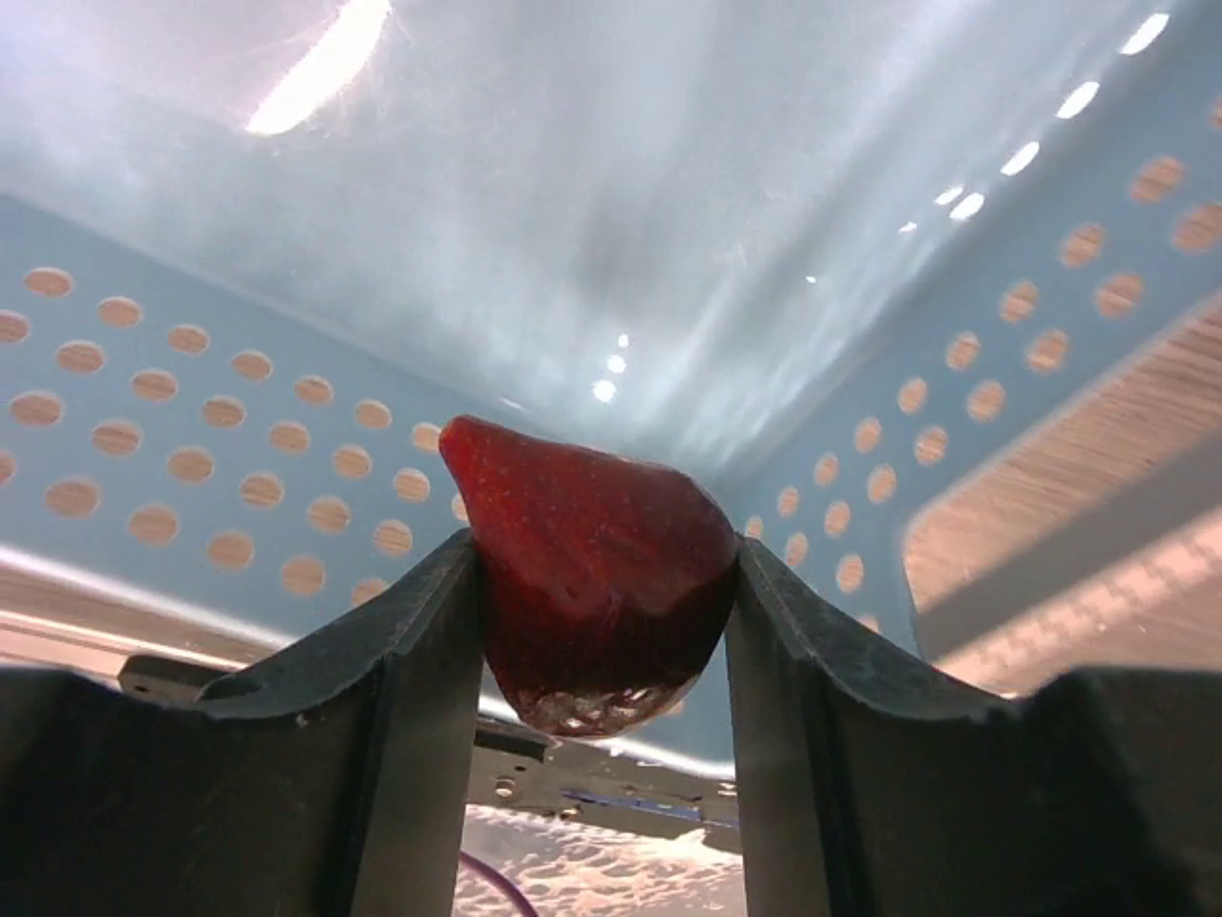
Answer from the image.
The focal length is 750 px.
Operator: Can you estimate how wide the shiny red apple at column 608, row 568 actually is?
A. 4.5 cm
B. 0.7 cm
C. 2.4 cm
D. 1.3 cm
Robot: A
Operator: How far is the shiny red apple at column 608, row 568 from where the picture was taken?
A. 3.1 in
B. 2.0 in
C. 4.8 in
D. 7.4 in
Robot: C
